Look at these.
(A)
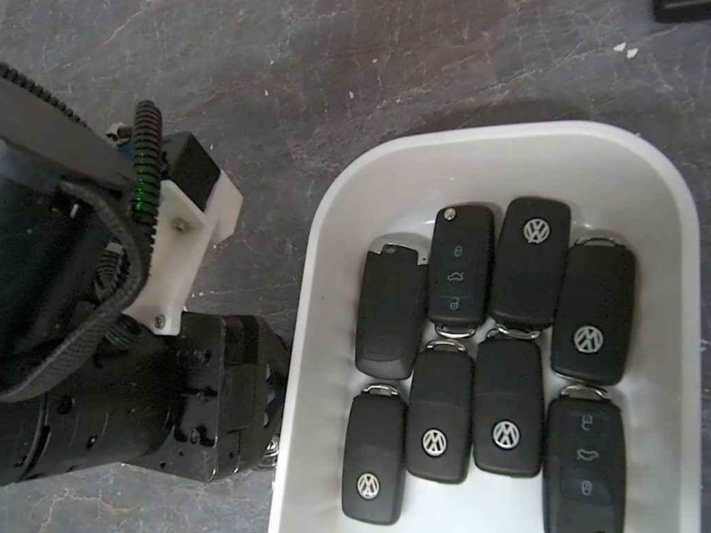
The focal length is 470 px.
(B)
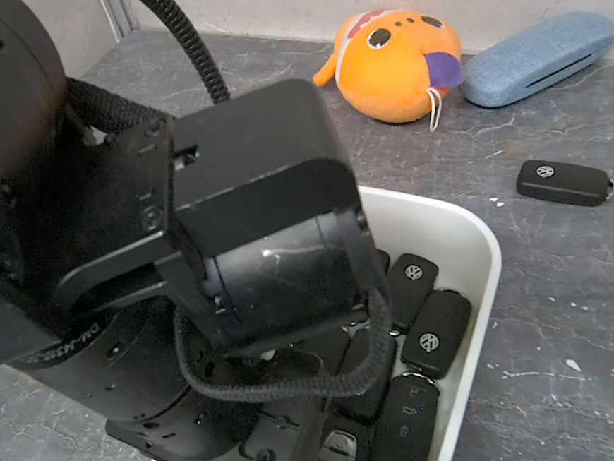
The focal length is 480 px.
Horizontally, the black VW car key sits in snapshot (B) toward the right.
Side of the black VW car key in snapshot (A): right.
